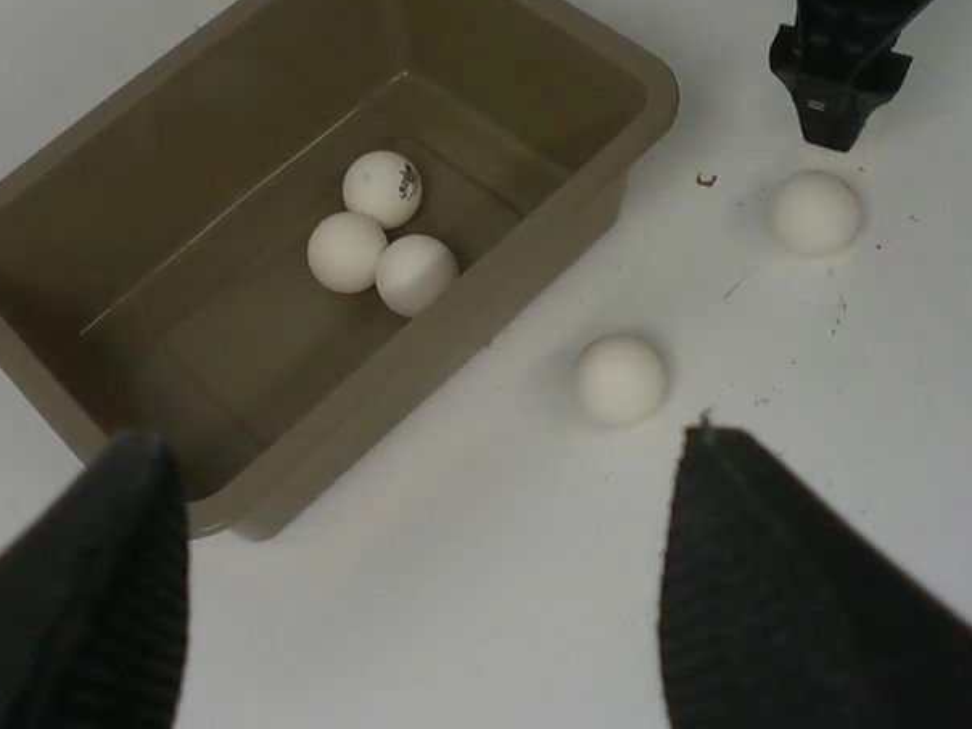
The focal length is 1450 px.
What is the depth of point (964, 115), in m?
0.710
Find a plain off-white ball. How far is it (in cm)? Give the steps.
Pixel: (818, 216)
Endpoints: (770, 214), (861, 214)
Size in the image = 861 - 770 = 91 px
Physical size: about 4.0 cm
Distance from the camera = focal length * physical size / size in the image = 1450 * 4.0 / 91 = 63.7 cm
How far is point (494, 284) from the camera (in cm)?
60.1
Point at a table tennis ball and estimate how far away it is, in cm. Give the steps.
Pixel: (382, 179)
Endpoints: (347, 169), (419, 205)
Size in the image = sqrt((419 - 347)^2 + (205 - 169)^2) = 80 px
Physical size: about 4.0 cm
Distance from the camera = focal length * physical size / size in the image = 1450 * 4.0 / 80 = 72.5 cm
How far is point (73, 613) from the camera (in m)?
0.086
